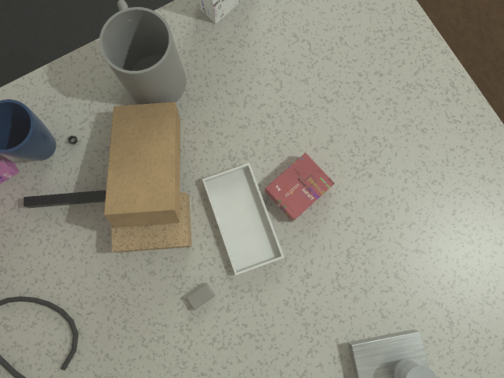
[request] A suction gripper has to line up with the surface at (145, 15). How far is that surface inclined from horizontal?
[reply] 90 deg.
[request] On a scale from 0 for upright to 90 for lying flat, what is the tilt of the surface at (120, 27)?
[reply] 0 deg.
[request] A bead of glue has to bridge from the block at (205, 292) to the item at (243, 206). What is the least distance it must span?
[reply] 3.3cm.
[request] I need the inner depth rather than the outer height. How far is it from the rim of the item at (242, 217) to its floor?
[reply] 1.0cm.
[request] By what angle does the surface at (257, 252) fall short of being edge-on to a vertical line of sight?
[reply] 90 deg.
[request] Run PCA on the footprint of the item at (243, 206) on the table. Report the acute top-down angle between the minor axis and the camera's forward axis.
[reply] 70 deg.
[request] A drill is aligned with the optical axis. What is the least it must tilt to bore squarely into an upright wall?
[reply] 80 deg.
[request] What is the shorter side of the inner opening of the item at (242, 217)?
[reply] 5.6cm.
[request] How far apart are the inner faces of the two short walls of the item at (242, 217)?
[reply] 11.6cm.
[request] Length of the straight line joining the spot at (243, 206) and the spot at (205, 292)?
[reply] 11.1cm.
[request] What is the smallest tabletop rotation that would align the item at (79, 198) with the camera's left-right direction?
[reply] 5 deg.
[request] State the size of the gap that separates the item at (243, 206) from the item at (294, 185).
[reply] 0.6cm.
